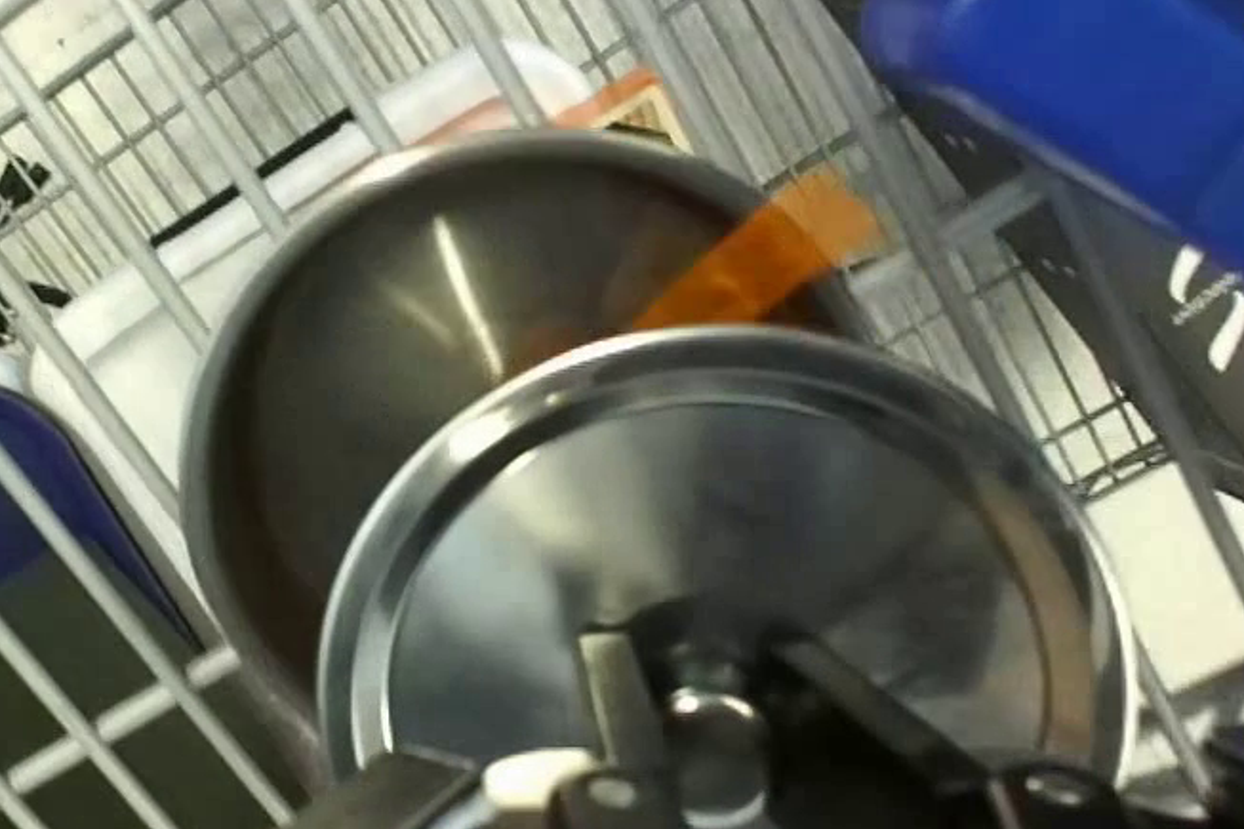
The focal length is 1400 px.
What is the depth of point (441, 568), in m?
0.18
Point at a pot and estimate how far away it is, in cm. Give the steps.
Location: (357, 357)
Endpoints: (200, 585), (605, 132)
Span in pixels = √((605 - 200)² + (585 - 132)²) = 608 px
Real span ≈ 8.6 cm
Depth = focal length · real span / span in pixels = 1400 · 8.6 / 608 = 19.8 cm
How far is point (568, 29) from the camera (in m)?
0.77
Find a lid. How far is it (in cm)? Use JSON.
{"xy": [726, 494], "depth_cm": 17.2}
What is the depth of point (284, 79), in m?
0.82
